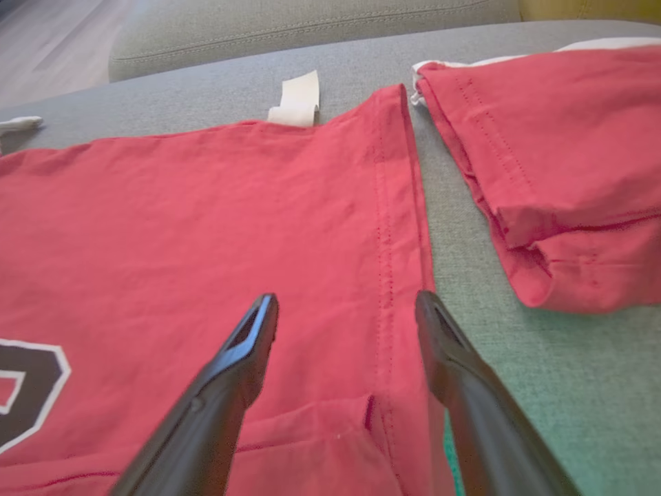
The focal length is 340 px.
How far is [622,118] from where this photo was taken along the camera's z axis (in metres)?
0.127

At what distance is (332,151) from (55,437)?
0.171 metres

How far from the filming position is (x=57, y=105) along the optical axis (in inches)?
11.64

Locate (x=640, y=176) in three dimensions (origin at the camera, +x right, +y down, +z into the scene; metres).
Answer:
(0.102, -0.024, 0.108)

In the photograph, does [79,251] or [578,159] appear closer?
[578,159]

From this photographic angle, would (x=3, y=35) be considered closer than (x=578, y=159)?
No

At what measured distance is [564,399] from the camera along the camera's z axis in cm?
10.4

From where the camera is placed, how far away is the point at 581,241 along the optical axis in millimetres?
114

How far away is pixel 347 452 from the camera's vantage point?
0.325ft

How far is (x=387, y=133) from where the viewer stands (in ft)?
0.575

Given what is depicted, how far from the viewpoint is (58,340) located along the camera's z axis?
142 mm

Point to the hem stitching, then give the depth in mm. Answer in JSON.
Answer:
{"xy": [392, 206], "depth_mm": 154}

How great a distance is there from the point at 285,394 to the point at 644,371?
123 mm

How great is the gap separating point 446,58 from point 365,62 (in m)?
0.057

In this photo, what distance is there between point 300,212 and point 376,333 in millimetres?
71

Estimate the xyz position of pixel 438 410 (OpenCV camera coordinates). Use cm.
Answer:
(3.5, 5.3, 10.5)

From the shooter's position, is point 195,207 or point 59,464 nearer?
point 59,464

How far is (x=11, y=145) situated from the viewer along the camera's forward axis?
10.07 inches
